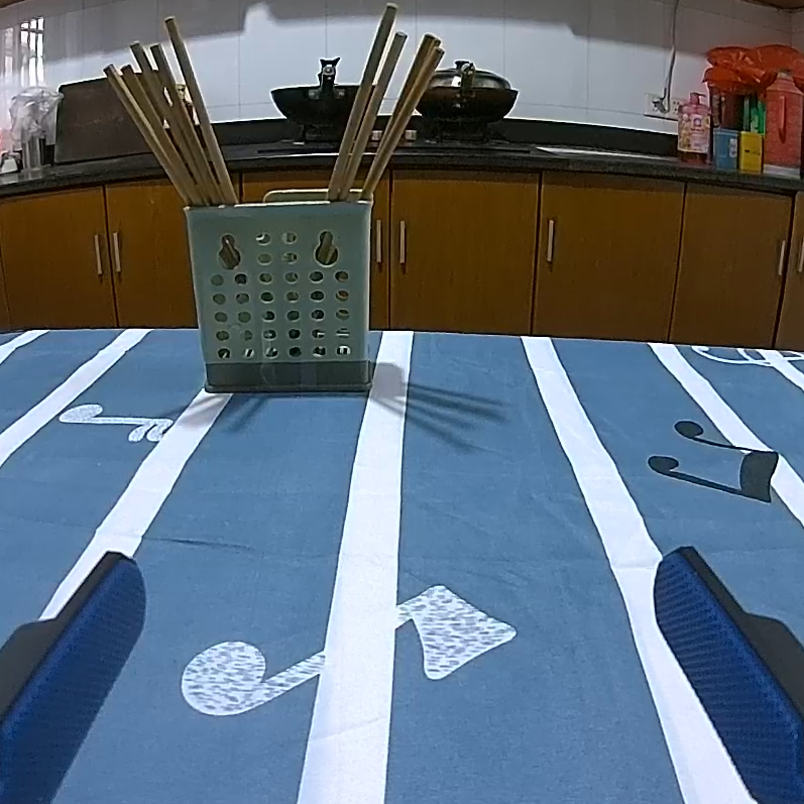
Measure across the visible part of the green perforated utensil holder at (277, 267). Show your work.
Actual size ≈ 12.9 cm
Edges: (195, 292), (369, 289)
Size in pixels = √((369 - 195)² + (292 - 289)²) = 174 px
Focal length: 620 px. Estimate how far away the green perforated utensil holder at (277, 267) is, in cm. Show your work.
Depth = focal length × actual size / size in pixels = 620 × 12.9 / 174 = 46.0 cm
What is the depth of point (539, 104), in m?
1.944
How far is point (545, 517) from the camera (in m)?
0.325
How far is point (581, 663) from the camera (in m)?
0.228
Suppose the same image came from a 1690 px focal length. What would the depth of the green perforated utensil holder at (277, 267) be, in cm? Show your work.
Depth = focal length × actual size / size in pixels = 1690 × 12.9 / 174 = 125.3 cm
